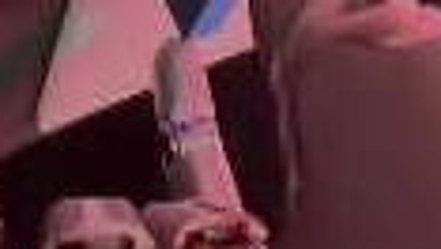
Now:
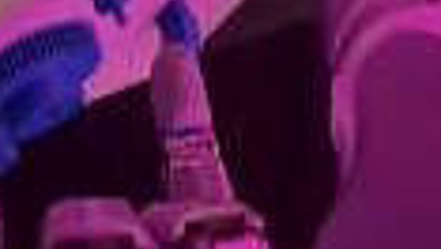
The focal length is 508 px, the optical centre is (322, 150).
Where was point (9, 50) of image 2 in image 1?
out of view
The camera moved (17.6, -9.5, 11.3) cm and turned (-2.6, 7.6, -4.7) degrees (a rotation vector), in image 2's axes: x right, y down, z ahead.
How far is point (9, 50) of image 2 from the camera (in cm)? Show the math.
In image 1: out of view, so can't triangulate
Depth ≈ 16.6 cm
